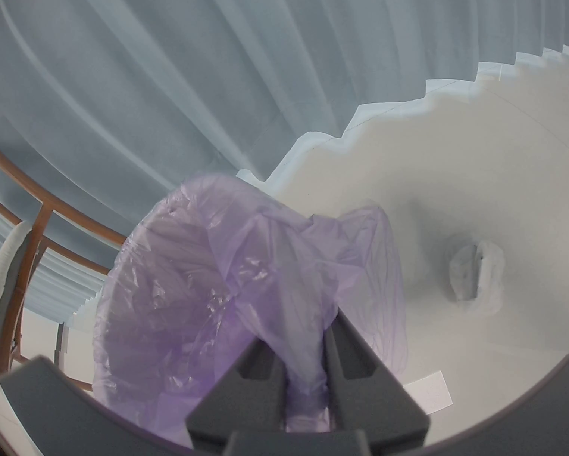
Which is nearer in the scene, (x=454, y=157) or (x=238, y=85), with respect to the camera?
(x=454, y=157)

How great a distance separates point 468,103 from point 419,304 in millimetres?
463

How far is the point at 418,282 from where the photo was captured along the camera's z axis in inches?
8.95

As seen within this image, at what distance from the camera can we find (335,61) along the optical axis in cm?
29.3

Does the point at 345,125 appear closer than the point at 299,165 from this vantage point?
Yes

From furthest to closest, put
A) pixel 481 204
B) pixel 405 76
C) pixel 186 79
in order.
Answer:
pixel 405 76 > pixel 186 79 > pixel 481 204

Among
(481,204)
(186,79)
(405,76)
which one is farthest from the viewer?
(405,76)

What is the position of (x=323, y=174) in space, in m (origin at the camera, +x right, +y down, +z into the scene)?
(0.087, -0.118, 0.414)

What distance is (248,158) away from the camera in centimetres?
39.4

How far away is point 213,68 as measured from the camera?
0.27 m

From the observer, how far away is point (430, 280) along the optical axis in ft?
0.72

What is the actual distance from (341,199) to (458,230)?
0.21m

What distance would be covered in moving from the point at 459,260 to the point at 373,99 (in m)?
0.43

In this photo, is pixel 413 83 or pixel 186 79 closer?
pixel 186 79

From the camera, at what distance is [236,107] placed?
1.082 feet

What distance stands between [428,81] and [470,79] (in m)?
0.12

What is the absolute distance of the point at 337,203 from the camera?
0.36 metres

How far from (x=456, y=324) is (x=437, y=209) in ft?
0.58

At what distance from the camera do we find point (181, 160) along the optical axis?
0.43 meters

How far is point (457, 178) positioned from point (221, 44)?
488 millimetres

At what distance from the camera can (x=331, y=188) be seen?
0.39 meters

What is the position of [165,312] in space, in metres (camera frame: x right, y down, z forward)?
(-0.126, 0.090, 0.182)

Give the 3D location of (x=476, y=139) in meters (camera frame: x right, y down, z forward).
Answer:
(0.369, -0.163, 0.237)
